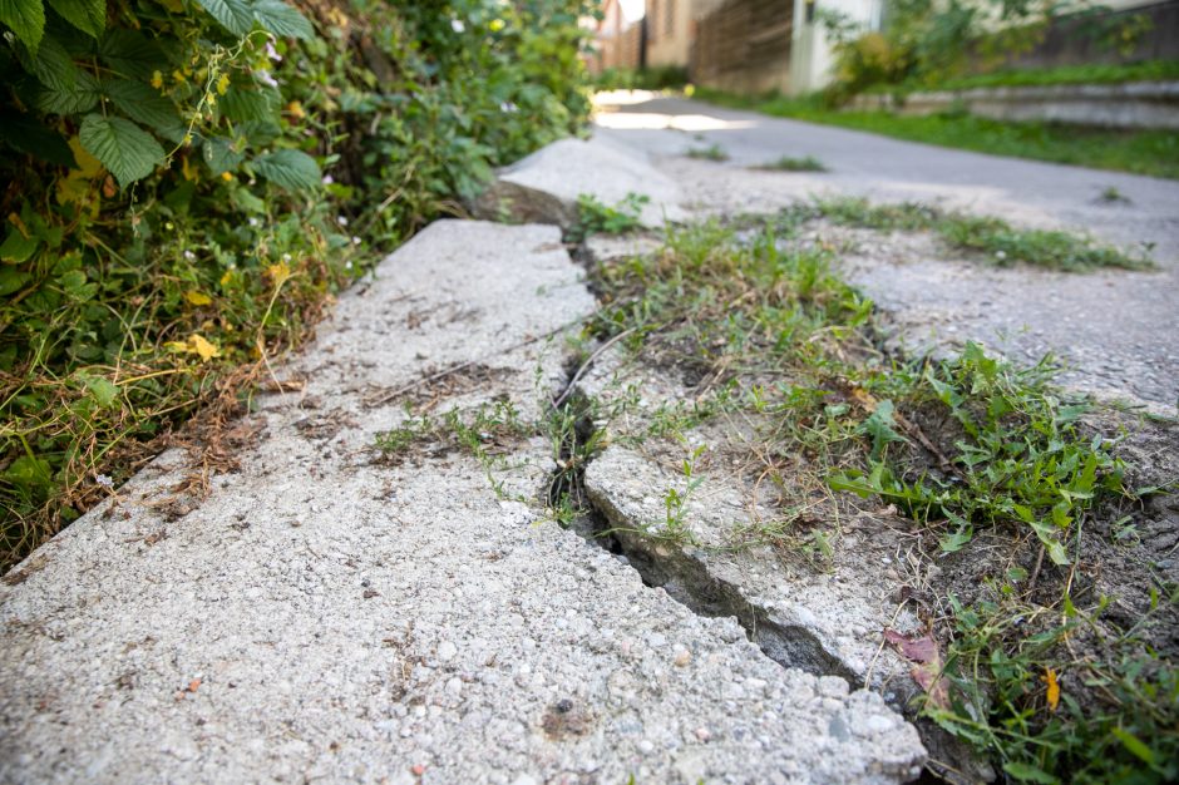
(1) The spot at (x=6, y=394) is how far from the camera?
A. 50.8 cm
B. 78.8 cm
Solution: B
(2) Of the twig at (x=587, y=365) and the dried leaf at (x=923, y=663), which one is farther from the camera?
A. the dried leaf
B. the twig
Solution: B
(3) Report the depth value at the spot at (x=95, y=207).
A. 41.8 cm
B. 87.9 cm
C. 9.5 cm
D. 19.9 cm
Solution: B
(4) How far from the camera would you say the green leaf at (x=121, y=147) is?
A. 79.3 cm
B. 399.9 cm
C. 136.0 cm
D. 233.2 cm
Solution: A
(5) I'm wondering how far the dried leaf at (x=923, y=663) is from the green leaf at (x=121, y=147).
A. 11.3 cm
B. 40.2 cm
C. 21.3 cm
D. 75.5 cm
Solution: D
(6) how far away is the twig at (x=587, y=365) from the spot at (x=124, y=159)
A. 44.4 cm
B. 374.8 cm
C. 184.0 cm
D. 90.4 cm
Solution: A
